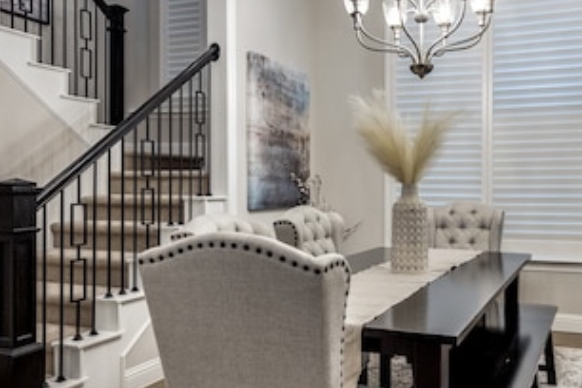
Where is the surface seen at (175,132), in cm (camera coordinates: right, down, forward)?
(-102, -56, 579)

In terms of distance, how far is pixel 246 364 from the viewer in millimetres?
1633

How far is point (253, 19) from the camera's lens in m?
4.67

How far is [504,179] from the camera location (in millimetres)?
4850

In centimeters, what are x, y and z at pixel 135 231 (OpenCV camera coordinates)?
(-95, 23, 402)

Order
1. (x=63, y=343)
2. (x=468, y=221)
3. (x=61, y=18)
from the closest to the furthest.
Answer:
(x=63, y=343) < (x=468, y=221) < (x=61, y=18)

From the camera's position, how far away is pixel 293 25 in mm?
5258

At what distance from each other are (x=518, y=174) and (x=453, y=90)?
892 mm

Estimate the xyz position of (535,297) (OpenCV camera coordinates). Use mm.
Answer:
(1952, 828, 4712)

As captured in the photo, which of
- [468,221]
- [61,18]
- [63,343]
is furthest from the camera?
[61,18]

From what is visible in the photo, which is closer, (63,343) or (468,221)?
(63,343)

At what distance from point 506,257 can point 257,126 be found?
211cm

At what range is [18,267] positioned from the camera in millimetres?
3035

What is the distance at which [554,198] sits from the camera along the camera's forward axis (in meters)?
4.69

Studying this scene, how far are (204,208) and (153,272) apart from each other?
249 cm

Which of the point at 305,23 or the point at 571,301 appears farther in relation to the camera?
the point at 305,23

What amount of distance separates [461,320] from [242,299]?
773 mm

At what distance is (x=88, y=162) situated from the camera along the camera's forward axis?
3423 mm

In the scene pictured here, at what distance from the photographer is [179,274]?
1638 millimetres

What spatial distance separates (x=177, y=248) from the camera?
5.30 ft

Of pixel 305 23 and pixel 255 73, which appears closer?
pixel 255 73

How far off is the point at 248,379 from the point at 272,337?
158mm

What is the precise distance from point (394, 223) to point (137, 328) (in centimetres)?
169
